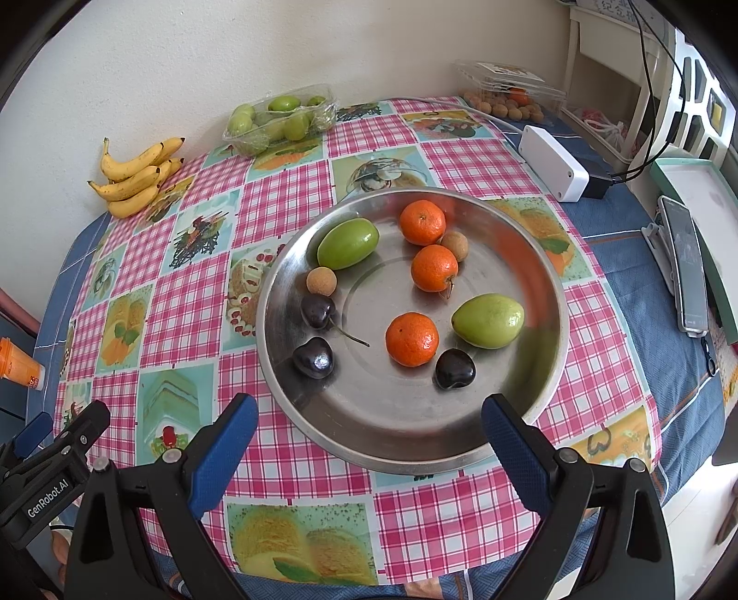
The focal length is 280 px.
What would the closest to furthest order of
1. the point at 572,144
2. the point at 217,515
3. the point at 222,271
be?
the point at 217,515 < the point at 222,271 < the point at 572,144

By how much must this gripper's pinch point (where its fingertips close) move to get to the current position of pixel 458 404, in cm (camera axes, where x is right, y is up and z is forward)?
(6.4, -2.6, 5.9)

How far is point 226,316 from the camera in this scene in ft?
0.825

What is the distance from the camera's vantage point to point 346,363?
0.702 feet

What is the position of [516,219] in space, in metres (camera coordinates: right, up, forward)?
(0.156, 0.103, 0.254)

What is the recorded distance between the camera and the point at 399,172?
304 mm

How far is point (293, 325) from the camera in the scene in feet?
0.738

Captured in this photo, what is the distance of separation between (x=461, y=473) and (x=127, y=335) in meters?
0.394

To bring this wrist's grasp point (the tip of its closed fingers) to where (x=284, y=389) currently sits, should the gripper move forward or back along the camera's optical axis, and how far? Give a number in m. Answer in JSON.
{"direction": "forward", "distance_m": 0.051}

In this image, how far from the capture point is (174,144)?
382 mm

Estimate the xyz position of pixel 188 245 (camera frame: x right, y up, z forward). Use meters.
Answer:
(-0.237, 0.095, 0.311)

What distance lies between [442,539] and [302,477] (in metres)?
0.109

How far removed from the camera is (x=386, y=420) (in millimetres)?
190

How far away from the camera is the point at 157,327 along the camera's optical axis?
0.261 metres

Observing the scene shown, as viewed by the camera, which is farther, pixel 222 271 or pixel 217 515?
pixel 222 271

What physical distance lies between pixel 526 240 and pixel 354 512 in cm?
24.7

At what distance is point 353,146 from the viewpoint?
0.341 metres

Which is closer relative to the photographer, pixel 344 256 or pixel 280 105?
pixel 344 256

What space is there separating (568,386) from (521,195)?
0.214 metres

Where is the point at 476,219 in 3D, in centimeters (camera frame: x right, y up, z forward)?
(9.9, 8.8, 23.3)

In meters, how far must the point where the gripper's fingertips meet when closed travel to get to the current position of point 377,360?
0.083

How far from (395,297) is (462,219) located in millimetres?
99

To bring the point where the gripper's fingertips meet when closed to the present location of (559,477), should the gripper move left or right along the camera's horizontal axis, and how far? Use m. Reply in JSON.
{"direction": "right", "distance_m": 0.053}

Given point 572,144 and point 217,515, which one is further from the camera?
point 572,144

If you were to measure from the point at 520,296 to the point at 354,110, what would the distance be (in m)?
0.432

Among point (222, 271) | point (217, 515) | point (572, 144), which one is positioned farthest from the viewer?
point (572, 144)

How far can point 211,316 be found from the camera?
25.4 centimetres
